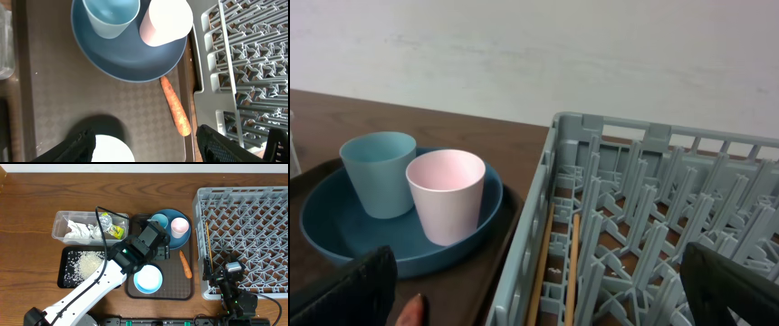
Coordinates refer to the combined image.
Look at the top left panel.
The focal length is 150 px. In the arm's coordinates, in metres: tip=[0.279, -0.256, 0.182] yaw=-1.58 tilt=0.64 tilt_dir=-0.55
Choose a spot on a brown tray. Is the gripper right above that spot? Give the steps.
Brown tray: at (54, 89)
Going straight down, the gripper lands at: (108, 106)
Offset right in the picture ≈ -0.089 m
Offset up in the picture ≈ 0.030 m
Picture right, in the arm's axes = (cos(yaw), sin(yaw)) = (cos(-1.58), sin(-1.58)) = (-0.009, -1.000)
Picture up, in the arm's axes = (-sin(yaw), cos(yaw)) = (1.000, -0.009)
Move = offset right × picture right + offset up × picture up = -0.089 × (-0.009, -1.000) + 0.030 × (1.000, -0.009) = (0.031, 0.089) m
Goal = tip + move = (0.279, -0.256) + (0.031, 0.089) = (0.310, -0.167) m
Distance to move = √(0.031² + 0.089²) = 0.094 m
Lined up (within 0.02 m)? 0.094 ≥ 0.02, so no
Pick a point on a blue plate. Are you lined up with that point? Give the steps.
Blue plate: at (130, 62)
Going straight down, the gripper lands at: (108, 106)
Offset right in the picture ≈ 0.039 m
Offset up in the picture ≈ 0.085 m
Picture right, in the arm's axes = (cos(yaw), sin(yaw)) = (cos(-1.58), sin(-1.58)) = (-0.009, -1.000)
Picture up, in the arm's axes = (-sin(yaw), cos(yaw)) = (1.000, -0.009)
Move = offset right × picture right + offset up × picture up = 0.039 × (-0.009, -1.000) + 0.085 × (1.000, -0.009) = (0.085, -0.040) m
Goal = tip + move = (0.279, -0.256) + (0.085, -0.040) = (0.364, -0.296) m
Distance to move = √(0.085² + (-0.040)²) = 0.094 m
Lined up (within 0.02 m)? 0.094 ≥ 0.02, so no
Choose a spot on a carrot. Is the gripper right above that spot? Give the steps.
Carrot: at (176, 108)
Going straight down, the gripper lands at: (108, 106)
Offset right in the picture ≈ 0.130 m
Offset up in the picture ≈ -0.003 m
Picture right, in the arm's axes = (cos(yaw), sin(yaw)) = (cos(-1.58), sin(-1.58)) = (-0.009, -1.000)
Picture up, in the arm's axes = (-sin(yaw), cos(yaw)) = (1.000, -0.009)
Move = offset right × picture right + offset up × picture up = 0.130 × (-0.009, -1.000) + (-0.003) × (1.000, -0.009) = (-0.004, -0.130) m
Goal = tip + move = (0.279, -0.256) + (-0.004, -0.130) = (0.275, -0.386) m
Distance to move = √((-0.004)² + (-0.130)²) = 0.130 m
Lined up (within 0.02 m)? 0.130 ≥ 0.02, so no
